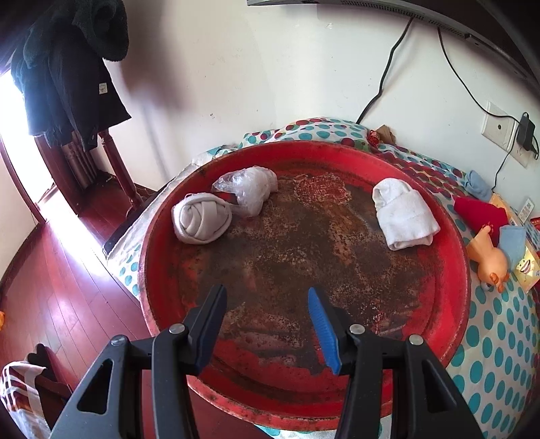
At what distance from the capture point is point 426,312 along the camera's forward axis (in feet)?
0.457

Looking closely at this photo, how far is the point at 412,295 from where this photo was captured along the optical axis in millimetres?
153

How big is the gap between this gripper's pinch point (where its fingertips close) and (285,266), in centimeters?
6.1

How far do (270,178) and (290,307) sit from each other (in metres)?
0.150

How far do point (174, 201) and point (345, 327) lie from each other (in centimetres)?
20.4

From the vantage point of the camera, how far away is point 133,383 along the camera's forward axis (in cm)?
4.9

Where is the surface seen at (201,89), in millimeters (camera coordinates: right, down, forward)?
(-206, -454, 516)

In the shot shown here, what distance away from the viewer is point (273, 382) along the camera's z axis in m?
0.120

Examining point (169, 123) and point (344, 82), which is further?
point (169, 123)

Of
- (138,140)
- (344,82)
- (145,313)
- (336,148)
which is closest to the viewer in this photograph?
(145,313)

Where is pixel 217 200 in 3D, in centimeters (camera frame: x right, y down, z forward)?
(-4.8, -3.2, 20.0)

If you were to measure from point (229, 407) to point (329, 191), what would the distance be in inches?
9.91

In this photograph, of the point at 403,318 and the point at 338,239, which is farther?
the point at 338,239

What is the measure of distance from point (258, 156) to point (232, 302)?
0.666ft

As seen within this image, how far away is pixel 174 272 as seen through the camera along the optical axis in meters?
0.188

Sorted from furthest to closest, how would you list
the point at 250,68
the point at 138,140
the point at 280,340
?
1. the point at 138,140
2. the point at 250,68
3. the point at 280,340

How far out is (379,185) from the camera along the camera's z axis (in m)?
0.214

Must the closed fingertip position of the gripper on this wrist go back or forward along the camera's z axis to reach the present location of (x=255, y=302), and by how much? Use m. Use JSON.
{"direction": "forward", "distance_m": 0.035}

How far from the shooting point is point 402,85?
10.73 inches

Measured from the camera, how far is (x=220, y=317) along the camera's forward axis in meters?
0.096

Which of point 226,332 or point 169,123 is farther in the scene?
point 169,123

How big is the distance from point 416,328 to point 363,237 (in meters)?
0.111

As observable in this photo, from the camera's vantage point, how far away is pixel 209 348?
7.6 cm

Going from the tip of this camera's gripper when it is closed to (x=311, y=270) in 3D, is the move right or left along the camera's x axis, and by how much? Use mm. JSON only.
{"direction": "right", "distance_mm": 41}

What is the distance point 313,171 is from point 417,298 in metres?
0.219

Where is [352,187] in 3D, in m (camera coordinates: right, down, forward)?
(0.118, -0.062, 0.262)

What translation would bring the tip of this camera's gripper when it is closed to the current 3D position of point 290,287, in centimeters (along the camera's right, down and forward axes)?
(2.1, 1.2, 4.3)
